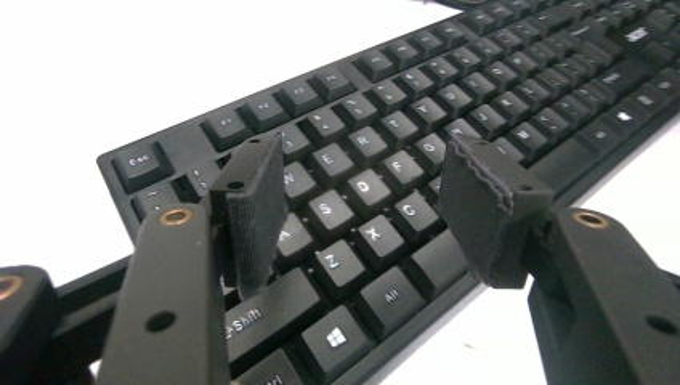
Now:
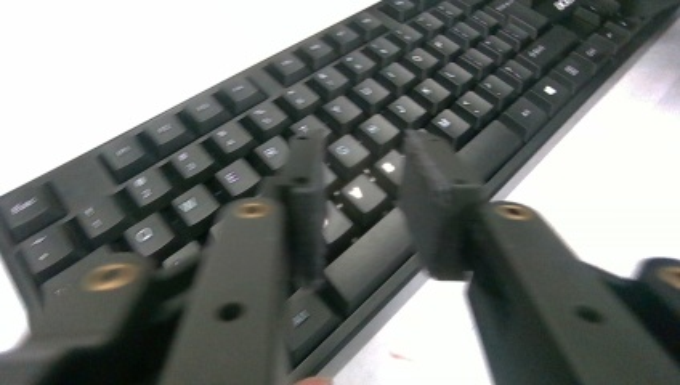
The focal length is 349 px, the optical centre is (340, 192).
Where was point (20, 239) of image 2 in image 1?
[134, 189]
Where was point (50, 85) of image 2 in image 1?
[147, 55]
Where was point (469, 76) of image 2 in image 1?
[546, 93]
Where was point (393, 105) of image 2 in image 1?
[476, 112]
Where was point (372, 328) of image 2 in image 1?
[447, 316]
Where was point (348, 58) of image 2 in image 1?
[433, 63]
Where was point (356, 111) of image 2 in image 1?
[441, 113]
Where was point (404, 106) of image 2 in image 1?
[486, 114]
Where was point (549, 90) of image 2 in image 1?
[622, 116]
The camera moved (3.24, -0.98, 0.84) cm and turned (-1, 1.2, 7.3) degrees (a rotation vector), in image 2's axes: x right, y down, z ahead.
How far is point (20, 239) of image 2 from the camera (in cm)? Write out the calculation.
Same point in image 1: (134, 189)
Lens distortion: small
With the camera's turn undone = (134, 189) rotated by (1, -1.2, -7.3) degrees = (125, 210)
Shift in x = 125 - 20 = 105 px
Pixels from centre = 125 - 340 = -215 px
Depth = (focal length * move right - pixels from centre * move ahead) / shift = (349 * 3.24 - (-215) * 0.84) / 105 = (1130.76 - (-180.6)) / 105 = 1311.36 / 105 = 12.5 cm
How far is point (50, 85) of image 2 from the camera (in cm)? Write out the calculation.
Same point in image 1: (147, 55)
Lens distortion: small
With the camera's turn undone = (147, 55) rotated by (1, -1.2, -7.3) degrees = (119, 73)
Shift in x = 119 - 50 = 69 px
Pixels from centre = 119 - 340 = -221 px
Depth = (focal length * move right - pixels from centre * move ahead) / shift = (349 * 3.24 - (-221) * 0.84) / 69 = (1130.76 - (-185.64)) / 69 = 1316.4 / 69 = 19.1 cm
